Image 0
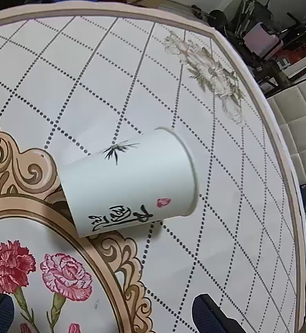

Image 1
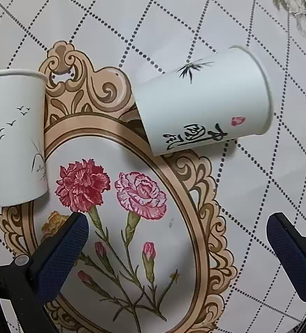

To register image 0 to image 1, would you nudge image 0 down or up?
up
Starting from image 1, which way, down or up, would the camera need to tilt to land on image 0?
up
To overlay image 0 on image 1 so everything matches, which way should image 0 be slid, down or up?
up
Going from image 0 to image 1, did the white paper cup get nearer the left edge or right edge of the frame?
right edge
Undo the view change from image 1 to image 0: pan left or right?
left
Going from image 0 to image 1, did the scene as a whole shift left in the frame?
no
